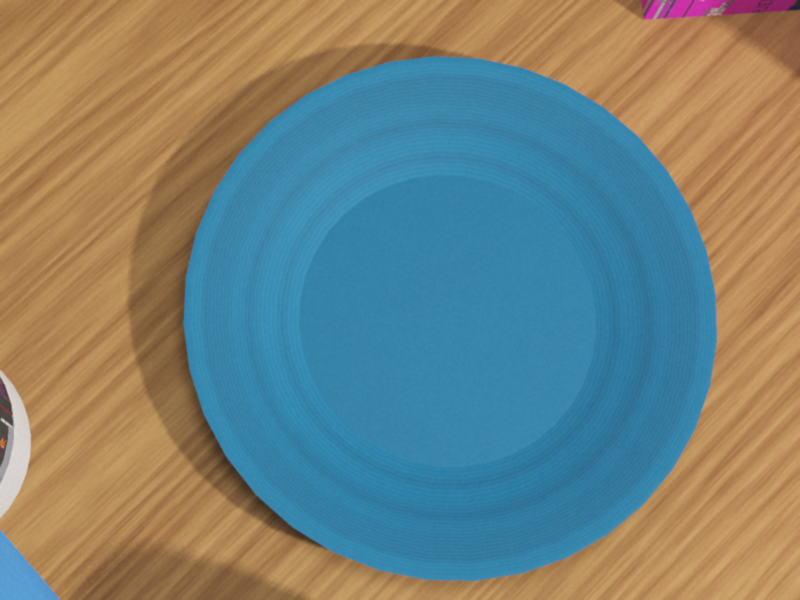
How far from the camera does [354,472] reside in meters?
0.635

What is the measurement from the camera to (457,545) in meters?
0.623

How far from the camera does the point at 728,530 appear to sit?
0.650 metres

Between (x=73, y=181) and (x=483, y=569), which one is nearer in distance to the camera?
(x=483, y=569)

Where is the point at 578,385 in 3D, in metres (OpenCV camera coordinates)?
(0.075, 0.036, 0.654)

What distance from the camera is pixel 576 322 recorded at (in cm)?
66.0

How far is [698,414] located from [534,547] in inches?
3.42

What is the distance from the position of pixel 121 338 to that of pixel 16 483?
0.241 feet

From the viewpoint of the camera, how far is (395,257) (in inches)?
26.01

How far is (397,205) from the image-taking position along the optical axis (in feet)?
2.184

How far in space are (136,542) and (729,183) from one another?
11.68 inches

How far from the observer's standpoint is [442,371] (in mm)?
652

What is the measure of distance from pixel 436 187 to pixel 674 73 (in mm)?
121

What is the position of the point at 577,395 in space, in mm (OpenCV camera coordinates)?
(74, 40, 653)

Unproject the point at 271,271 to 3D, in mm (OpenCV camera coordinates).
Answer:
(-54, -12, 650)

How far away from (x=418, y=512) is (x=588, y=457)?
0.243ft

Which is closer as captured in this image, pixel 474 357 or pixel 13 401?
pixel 13 401

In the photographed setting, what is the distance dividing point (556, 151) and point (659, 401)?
0.378 feet

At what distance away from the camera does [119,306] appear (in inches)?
25.66

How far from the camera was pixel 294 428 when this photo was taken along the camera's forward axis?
635mm

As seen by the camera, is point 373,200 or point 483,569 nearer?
point 483,569
